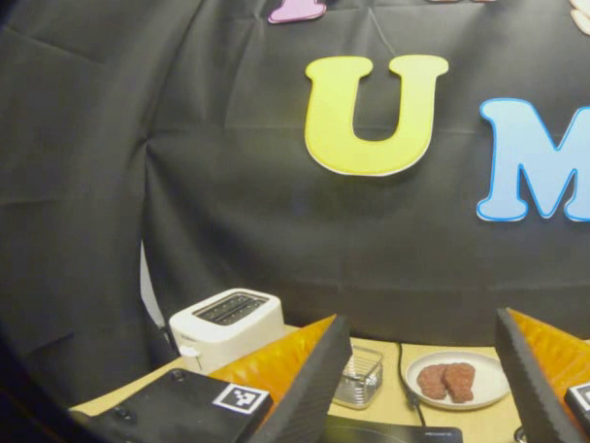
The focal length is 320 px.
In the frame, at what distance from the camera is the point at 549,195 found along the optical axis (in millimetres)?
497

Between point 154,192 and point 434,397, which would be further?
point 154,192

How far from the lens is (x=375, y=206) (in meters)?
0.662

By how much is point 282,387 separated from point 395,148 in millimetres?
627

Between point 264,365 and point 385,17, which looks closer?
point 264,365

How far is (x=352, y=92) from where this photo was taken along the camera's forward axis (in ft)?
2.176

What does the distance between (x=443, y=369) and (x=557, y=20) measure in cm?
104.1

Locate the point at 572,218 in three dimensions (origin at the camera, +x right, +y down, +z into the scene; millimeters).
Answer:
(589, 13, 476)

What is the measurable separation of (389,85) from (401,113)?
0.294 ft

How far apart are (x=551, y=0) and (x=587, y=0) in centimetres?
14.9

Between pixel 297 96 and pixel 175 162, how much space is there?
41.8 cm

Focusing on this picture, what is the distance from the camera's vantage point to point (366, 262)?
0.692 m

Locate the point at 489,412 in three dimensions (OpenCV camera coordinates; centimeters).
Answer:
(28.1, 40.5, 37.3)

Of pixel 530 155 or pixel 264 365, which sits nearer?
pixel 264 365

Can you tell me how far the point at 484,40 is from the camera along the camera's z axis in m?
0.527

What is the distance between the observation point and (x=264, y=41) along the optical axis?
77.4 centimetres

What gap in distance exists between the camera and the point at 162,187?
2.908ft

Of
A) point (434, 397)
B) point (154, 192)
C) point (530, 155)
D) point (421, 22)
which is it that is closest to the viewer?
point (434, 397)

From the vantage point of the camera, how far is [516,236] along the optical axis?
0.540 meters

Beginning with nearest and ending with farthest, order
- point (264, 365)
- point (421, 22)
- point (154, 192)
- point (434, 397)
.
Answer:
point (264, 365) < point (434, 397) < point (421, 22) < point (154, 192)

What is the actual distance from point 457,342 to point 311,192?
21.43 inches

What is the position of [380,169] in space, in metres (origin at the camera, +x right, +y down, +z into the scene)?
(0.185, -0.128, 0.645)

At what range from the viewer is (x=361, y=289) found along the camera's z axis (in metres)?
0.709
